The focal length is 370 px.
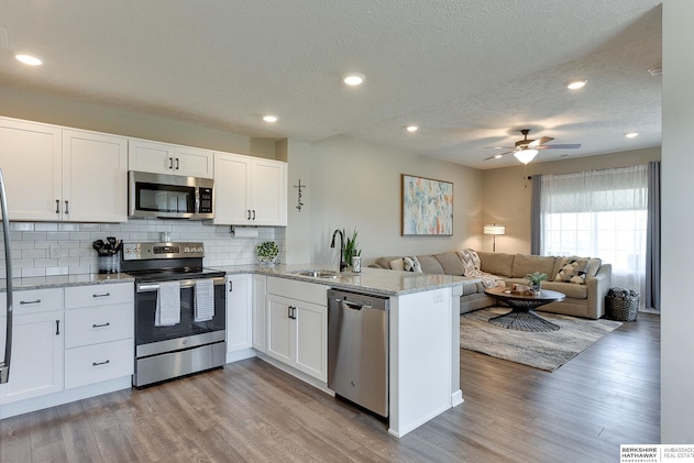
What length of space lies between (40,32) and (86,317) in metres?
1.92

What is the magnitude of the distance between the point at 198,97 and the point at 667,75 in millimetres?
3124

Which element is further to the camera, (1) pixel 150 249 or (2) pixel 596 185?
(2) pixel 596 185

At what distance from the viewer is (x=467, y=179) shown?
25.2ft

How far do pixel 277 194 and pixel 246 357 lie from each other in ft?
5.84

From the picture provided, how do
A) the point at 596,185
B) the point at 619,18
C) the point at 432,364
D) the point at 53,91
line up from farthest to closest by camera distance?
the point at 596,185 → the point at 53,91 → the point at 432,364 → the point at 619,18

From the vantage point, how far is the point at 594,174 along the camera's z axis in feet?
21.2

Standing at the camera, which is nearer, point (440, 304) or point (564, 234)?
point (440, 304)

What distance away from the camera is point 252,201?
405cm

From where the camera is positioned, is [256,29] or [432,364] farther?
[432,364]

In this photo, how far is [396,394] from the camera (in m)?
2.35

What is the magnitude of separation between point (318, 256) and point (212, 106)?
239cm

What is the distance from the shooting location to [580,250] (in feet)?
21.8

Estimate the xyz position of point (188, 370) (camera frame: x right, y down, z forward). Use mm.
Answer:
(-1391, 1217, 3293)

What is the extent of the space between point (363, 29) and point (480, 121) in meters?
2.89

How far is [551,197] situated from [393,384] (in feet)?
19.8

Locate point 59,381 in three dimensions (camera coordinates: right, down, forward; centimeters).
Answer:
(-209, 109, 273)

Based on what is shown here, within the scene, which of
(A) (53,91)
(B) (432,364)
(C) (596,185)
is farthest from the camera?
(C) (596,185)

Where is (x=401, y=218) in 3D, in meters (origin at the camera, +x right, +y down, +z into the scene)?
(0.92, -0.22, 6.24)

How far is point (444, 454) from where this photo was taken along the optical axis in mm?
2140

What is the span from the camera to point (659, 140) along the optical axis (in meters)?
5.53

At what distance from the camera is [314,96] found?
3107 mm

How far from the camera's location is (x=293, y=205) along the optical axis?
14.6 feet
